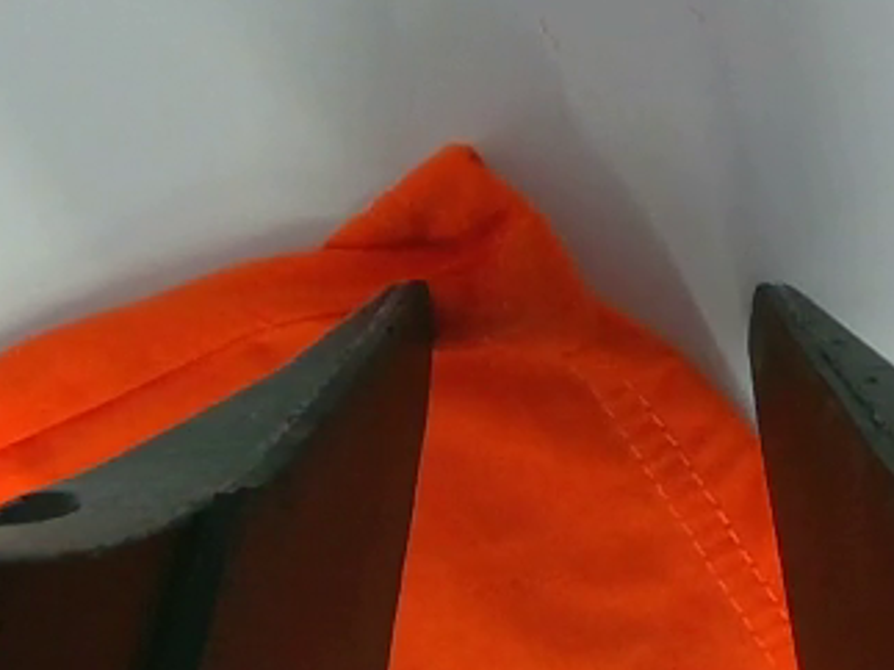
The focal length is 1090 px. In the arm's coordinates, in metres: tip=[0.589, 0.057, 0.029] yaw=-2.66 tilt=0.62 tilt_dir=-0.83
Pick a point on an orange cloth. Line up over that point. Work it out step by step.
Orange cloth: pixel (593, 652)
Spot straight below the gripper: (595, 284)
Gap right in the image ≈ -0.002 m
Gap up in the image ≈ -0.068 m
Image right, in the arm's axes = (cos(yaw), sin(yaw)) = (cos(-2.66), sin(-2.66)) = (-0.886, -0.463)
Image up, in the arm's axes = (-sin(yaw), cos(yaw)) = (0.463, -0.886)
Move = gap right * image right + gap up * image up = -0.002 * (-0.886, -0.463) + (-0.068) * (0.463, -0.886) = (-0.030, 0.061) m
Goal = tip + move = (0.589, 0.057) + (-0.030, 0.061) = (0.559, 0.118) m
Distance to move = sqrt((-0.030)^2 + 0.061^2) = 0.068 m
Lined up before moving (within 0.02 m)? 0.068 >= 0.02, so no
